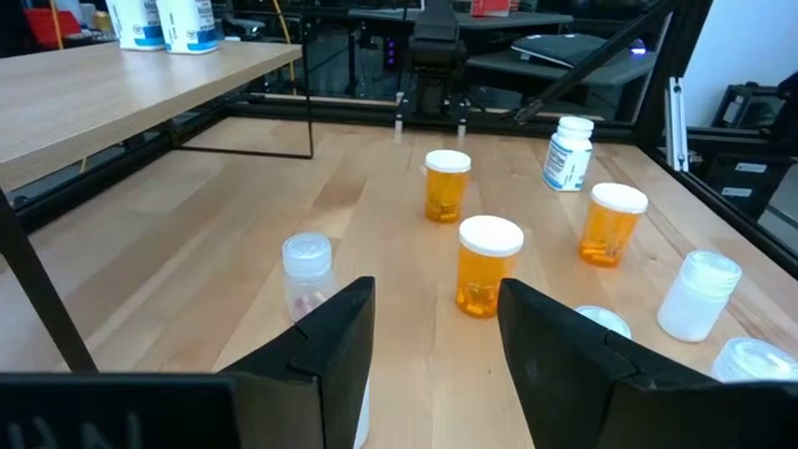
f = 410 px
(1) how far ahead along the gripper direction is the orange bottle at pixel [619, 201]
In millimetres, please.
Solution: 235
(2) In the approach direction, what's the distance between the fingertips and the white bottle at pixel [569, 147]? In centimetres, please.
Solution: 39.4
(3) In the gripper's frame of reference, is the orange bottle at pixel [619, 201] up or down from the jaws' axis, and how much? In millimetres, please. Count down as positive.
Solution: +40
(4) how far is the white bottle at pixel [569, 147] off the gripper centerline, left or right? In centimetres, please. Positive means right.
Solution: +18.9
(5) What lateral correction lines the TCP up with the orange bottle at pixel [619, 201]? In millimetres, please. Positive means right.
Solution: +174
